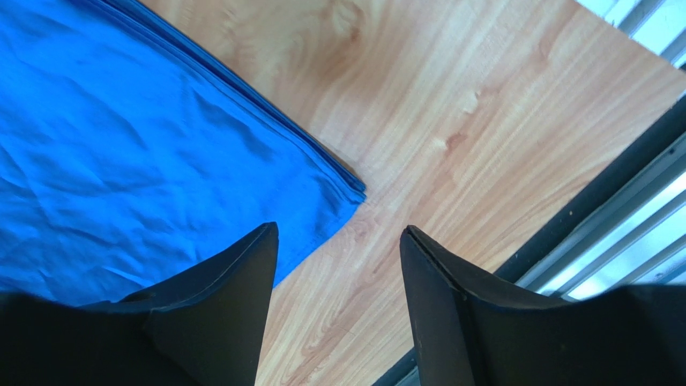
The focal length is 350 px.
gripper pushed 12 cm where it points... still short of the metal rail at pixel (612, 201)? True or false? false
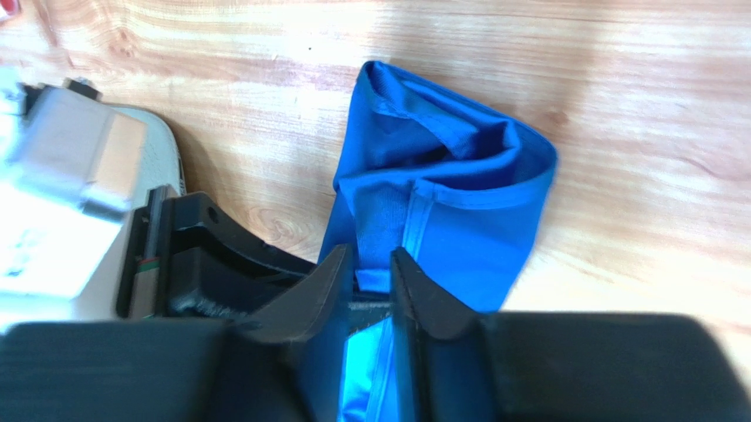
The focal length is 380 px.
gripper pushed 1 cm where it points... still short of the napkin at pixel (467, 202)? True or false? true
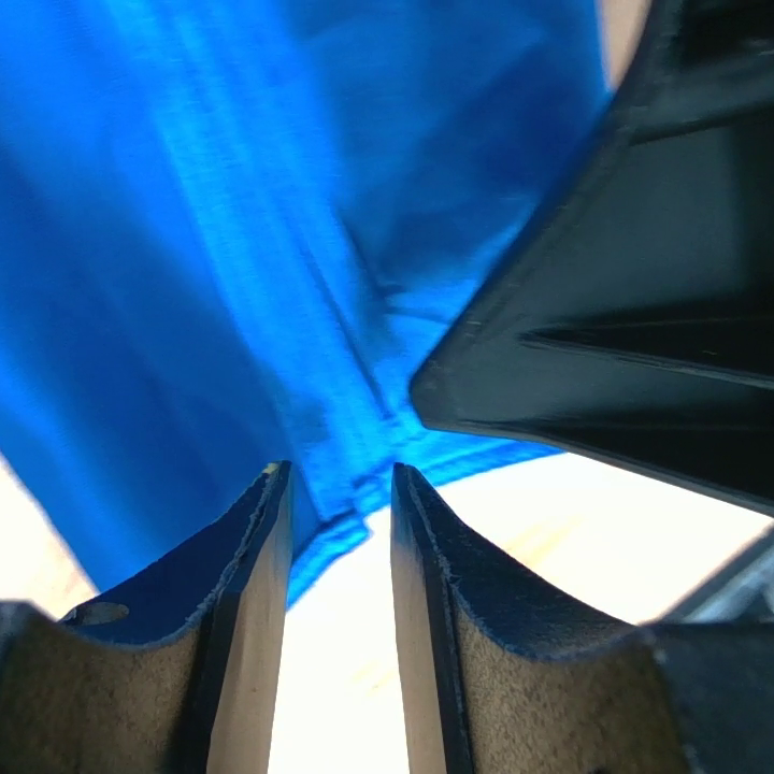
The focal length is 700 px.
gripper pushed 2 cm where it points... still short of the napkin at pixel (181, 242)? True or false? true
